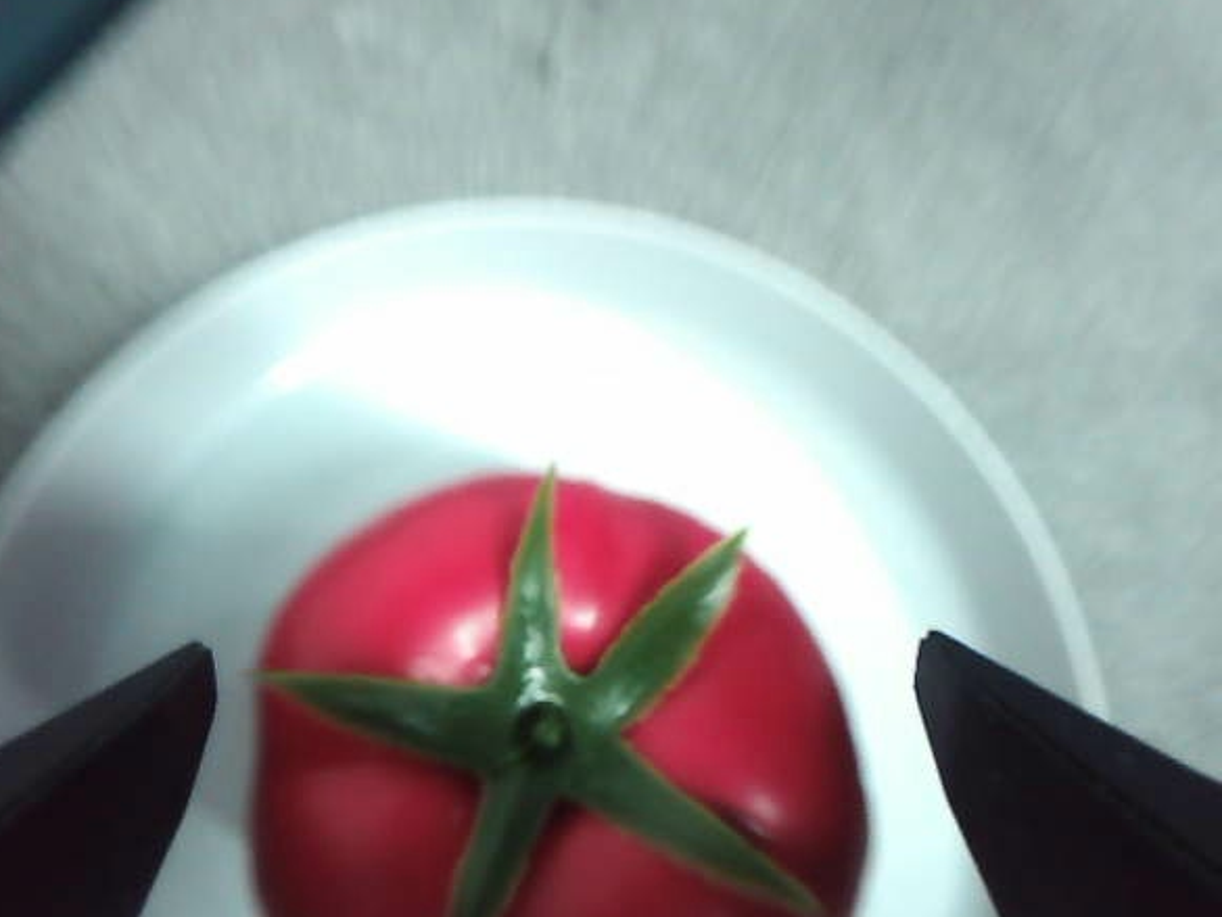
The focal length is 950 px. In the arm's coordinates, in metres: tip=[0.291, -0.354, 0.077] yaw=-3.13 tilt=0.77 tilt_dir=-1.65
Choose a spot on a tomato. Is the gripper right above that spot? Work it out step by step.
Tomato: at (554, 748)
Where the gripper would land: (576, 663)
Error right in the picture ≈ -0.004 m
Error up in the picture ≈ -0.013 m
Picture right, in the arm's axes = (cos(yaw), sin(yaw)) = (cos(-3.13), sin(-3.13)) = (-1.000, -0.012)
Picture up, in the arm's axes = (-sin(yaw), cos(yaw)) = (0.012, -1.000)
Move = error right × picture right + error up × picture up = -0.004 × (-1.000, -0.012) + (-0.013) × (0.012, -1.000) = (0.004, 0.013) m
Goal = tip + move = (0.291, -0.354) + (0.004, 0.013) = (0.295, -0.341) m
Distance to move = √(0.004² + 0.013²) = 0.014 m
Lined up (within 0.02 m)? 0.014 < 0.02, so yes
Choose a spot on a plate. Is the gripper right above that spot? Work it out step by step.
Plate: at (136, 477)
Where the gripper would land: (576, 663)
Error right in the picture ≈ -0.072 m
Error up in the picture ≈ 0.037 m
Picture right, in the arm's axes = (cos(yaw), sin(yaw)) = (cos(-3.13), sin(-3.13)) = (-1.000, -0.012)
Picture up, in the arm's axes = (-sin(yaw), cos(yaw)) = (0.012, -1.000)
Move = error right × picture right + error up × picture up = -0.072 × (-1.000, -0.012) + 0.037 × (0.012, -1.000) = (0.072, -0.036) m
Goal = tip + move = (0.291, -0.354) + (0.072, -0.036) = (0.363, -0.390) m
Distance to move = √(0.072² + (-0.036)²) = 0.080 m
Lined up (within 0.02 m)? 0.080 ≥ 0.02, so no
